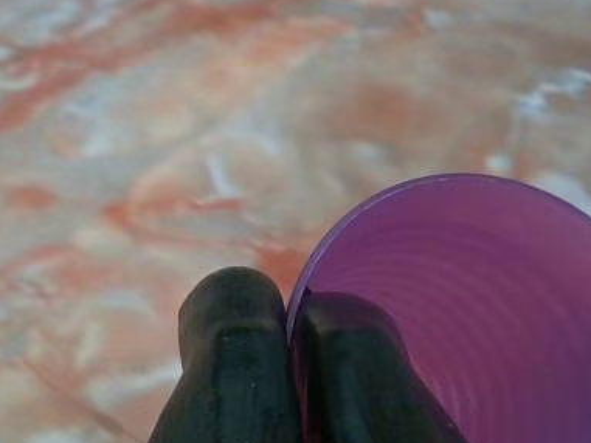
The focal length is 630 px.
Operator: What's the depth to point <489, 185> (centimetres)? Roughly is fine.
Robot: Roughly 11 centimetres
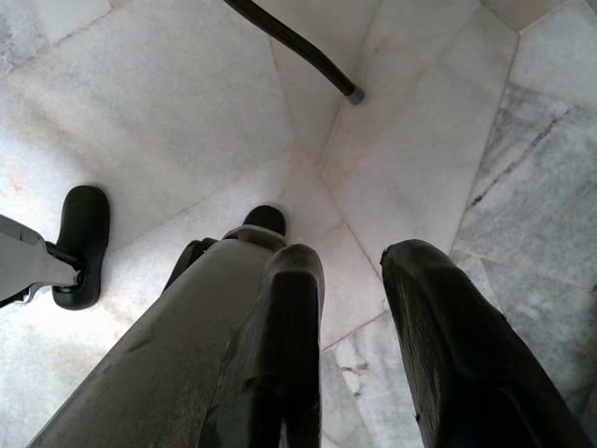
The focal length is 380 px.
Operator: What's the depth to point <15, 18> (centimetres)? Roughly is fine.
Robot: Roughly 58 centimetres
